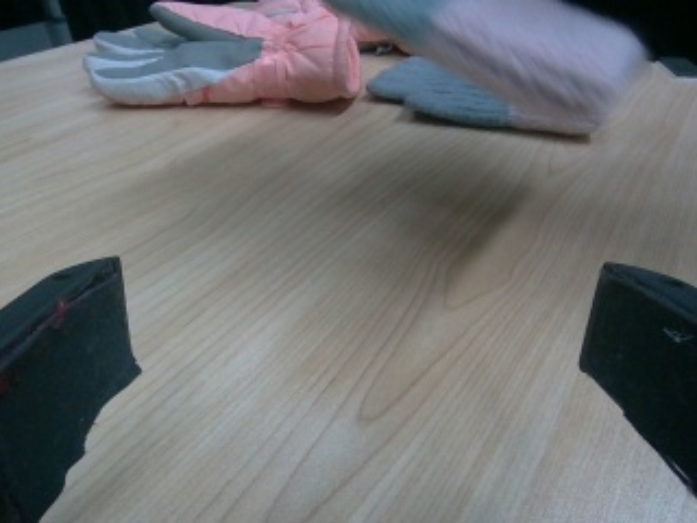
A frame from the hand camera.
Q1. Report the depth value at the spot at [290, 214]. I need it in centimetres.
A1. It's roughly 22.8 centimetres from the lens.

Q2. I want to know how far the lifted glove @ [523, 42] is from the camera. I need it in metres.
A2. The lifted glove @ [523, 42] sits about 0.167 metres away.

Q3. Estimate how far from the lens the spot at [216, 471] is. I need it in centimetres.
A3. Approximately 12.9 centimetres.

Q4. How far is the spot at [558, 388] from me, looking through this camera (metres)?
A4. It's 0.156 metres away.

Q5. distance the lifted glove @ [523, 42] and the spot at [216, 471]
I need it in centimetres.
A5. About 17.0 centimetres, straight-line.

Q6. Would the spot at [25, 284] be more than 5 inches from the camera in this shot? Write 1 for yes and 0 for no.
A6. 1

